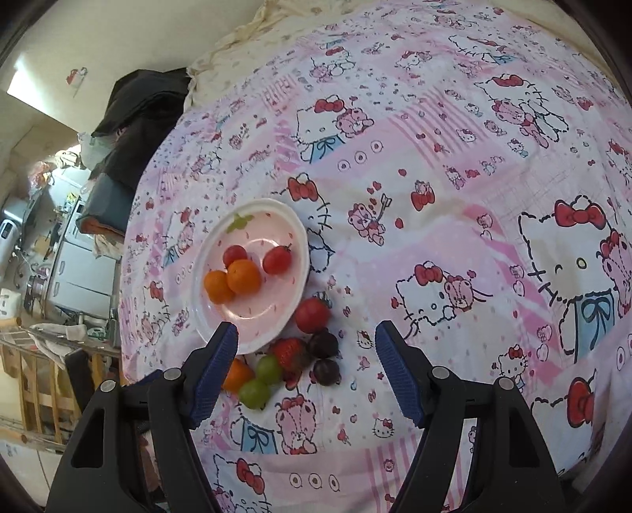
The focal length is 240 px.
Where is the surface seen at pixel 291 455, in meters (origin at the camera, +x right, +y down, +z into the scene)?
(-0.014, 0.182, 0.176)

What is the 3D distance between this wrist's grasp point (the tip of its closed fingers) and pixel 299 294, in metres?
0.105

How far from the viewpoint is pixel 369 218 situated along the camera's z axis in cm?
23.6

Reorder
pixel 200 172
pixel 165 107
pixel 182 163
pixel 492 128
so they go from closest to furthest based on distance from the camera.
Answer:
pixel 492 128 → pixel 200 172 → pixel 182 163 → pixel 165 107

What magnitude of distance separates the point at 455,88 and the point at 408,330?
288 mm

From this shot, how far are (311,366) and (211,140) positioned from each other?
0.527 meters

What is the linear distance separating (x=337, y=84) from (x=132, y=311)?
586mm

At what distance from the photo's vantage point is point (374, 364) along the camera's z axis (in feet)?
0.619

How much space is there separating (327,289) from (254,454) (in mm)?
195

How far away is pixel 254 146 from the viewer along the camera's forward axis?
389 millimetres

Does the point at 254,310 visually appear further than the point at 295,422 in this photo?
Yes

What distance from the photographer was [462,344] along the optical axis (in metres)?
0.147

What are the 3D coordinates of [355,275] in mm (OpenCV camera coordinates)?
(45, 12, 219)

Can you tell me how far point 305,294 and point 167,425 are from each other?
199 millimetres

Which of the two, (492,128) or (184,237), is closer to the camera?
(492,128)

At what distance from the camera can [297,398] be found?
20.8 cm

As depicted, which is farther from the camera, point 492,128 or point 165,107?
point 165,107

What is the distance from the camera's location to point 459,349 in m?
0.147

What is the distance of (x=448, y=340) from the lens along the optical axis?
15.3cm

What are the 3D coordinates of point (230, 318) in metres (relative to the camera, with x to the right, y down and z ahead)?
(-0.099, 0.073, 0.301)

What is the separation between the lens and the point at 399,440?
14.2 centimetres

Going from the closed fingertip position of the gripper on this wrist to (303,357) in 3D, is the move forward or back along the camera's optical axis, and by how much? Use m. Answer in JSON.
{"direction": "forward", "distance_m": 0.082}

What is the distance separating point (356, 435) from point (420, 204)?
0.210m

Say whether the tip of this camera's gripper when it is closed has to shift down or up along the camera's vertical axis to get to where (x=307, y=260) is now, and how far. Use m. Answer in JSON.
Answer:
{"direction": "up", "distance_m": 0.039}

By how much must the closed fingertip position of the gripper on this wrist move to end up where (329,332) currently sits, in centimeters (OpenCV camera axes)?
(2.1, 3.0, 9.6)

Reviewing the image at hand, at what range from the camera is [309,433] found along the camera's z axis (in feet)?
0.596

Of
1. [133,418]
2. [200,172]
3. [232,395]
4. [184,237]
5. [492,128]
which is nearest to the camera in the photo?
[133,418]
